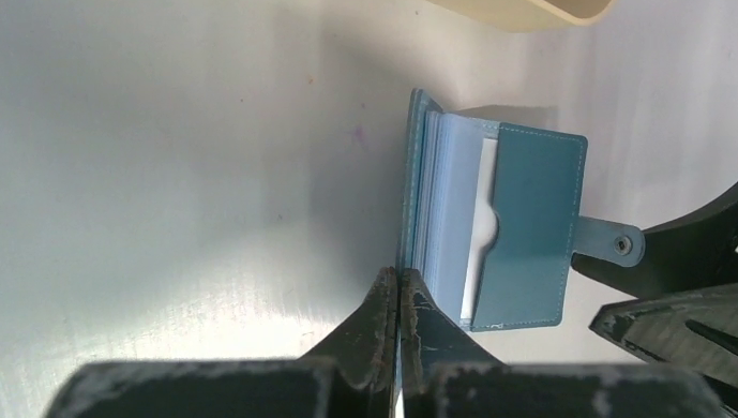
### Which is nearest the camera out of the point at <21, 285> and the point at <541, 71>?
The point at <21, 285>.

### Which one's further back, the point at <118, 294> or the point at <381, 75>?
The point at <381, 75>.

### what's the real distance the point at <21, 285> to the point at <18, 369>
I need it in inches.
About 0.9 inches.

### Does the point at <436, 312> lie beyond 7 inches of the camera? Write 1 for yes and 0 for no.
0

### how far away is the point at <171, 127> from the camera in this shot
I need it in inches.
About 5.7 inches.

